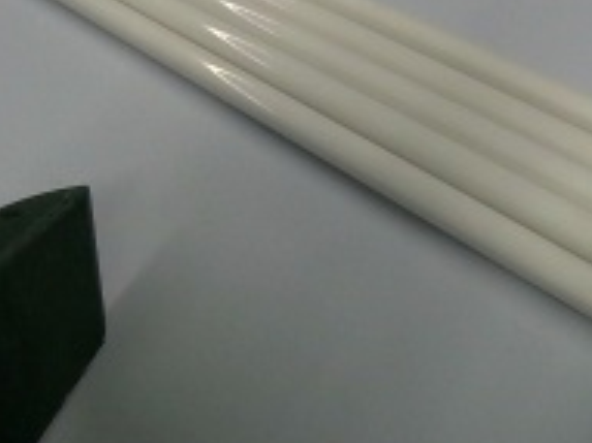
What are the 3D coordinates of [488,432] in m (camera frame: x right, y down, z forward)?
(0.027, 0.030, 0.096)

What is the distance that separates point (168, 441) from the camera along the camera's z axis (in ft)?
0.320

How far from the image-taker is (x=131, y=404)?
3.93 inches

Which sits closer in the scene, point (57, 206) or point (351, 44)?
point (57, 206)

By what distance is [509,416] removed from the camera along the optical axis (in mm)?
97

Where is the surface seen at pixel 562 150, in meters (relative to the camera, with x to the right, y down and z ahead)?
(0.044, -0.012, 0.108)

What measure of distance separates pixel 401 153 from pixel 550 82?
0.031 meters

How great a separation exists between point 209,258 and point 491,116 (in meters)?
0.052

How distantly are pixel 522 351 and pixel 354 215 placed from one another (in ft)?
0.109

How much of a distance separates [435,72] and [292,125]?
0.088 feet

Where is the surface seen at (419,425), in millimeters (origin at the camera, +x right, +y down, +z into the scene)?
(18, 29, 97)

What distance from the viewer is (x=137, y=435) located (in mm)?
98

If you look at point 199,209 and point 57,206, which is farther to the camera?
point 199,209

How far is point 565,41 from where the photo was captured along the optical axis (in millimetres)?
124

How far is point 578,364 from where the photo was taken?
0.324ft

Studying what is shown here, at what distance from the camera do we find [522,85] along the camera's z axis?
0.371 feet

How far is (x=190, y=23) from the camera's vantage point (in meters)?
0.123

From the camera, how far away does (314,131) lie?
4.42 inches

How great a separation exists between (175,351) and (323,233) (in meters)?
0.029
